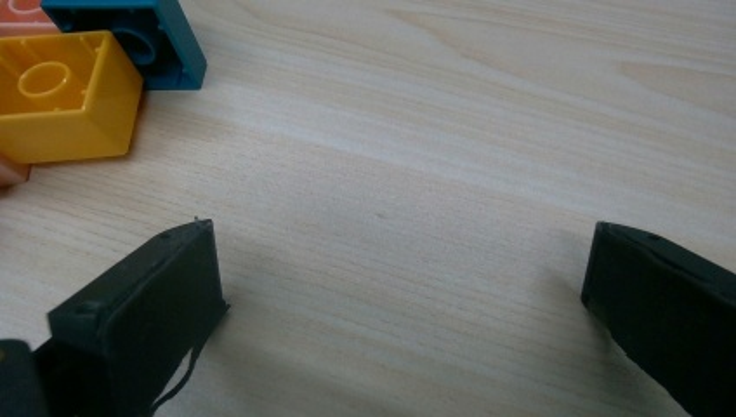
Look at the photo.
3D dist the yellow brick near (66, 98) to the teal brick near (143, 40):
3.0 centimeters
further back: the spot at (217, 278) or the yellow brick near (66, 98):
the yellow brick near (66, 98)
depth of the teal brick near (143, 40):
11.7 centimeters
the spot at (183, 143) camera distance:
11.9 centimeters
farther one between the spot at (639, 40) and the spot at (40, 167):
the spot at (639, 40)
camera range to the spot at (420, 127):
12.1 centimeters
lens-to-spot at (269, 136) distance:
12.0 centimeters
